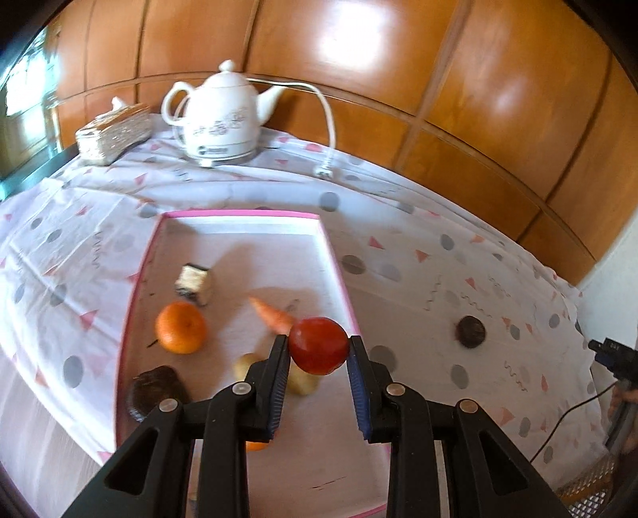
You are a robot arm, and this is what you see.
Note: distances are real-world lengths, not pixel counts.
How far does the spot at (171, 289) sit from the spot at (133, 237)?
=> Close to 109 millimeters.
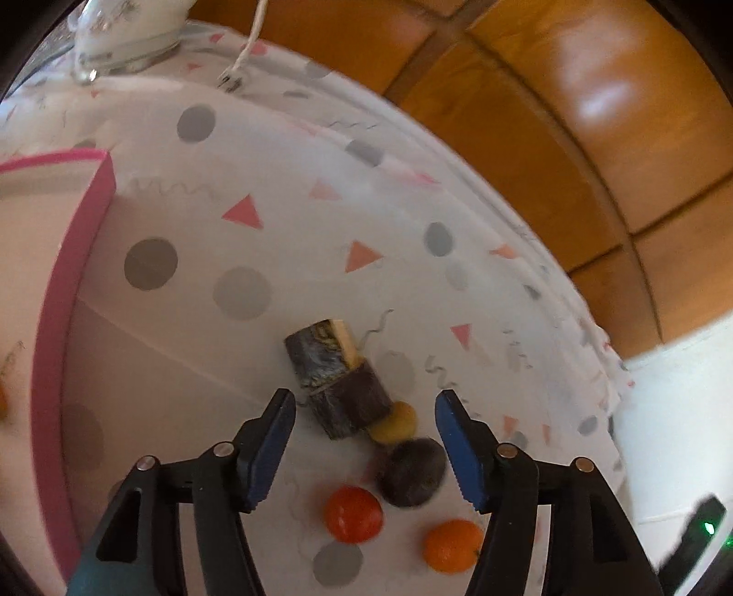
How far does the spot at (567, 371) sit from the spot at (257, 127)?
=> Close to 413 millimeters.
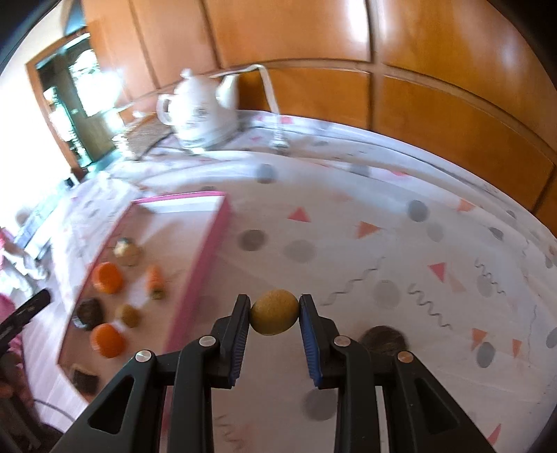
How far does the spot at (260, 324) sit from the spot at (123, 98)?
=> Close to 1312 millimeters.
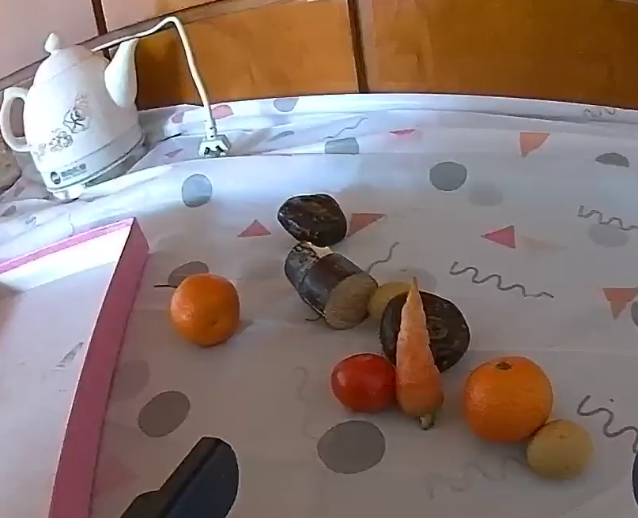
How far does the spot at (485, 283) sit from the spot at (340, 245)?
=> Close to 104 millimeters.
